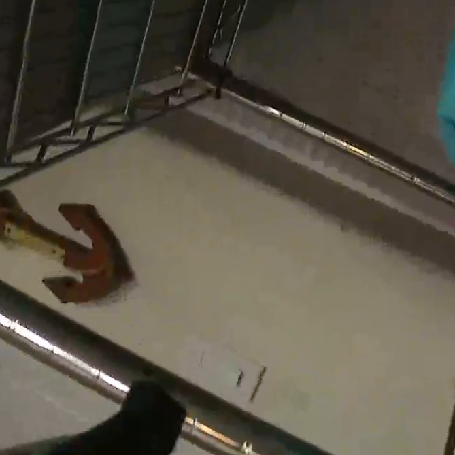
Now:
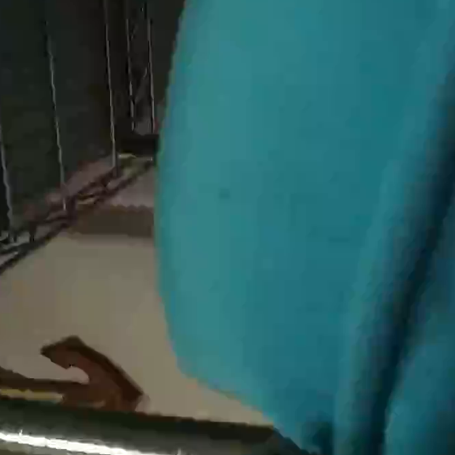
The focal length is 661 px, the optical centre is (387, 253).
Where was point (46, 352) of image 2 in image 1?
[63, 209]
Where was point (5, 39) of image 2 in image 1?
out of view
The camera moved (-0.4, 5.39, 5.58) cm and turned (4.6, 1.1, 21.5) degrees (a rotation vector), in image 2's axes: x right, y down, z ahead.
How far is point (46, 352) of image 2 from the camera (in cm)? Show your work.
Same point in image 1: (63, 209)
Lens distortion: too large to triangulate
Estimated depth ≈ 81.7 cm
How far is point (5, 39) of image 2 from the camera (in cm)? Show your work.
Same point in image 1: out of view, so can't triangulate
Estimated depth ≈ 42.3 cm
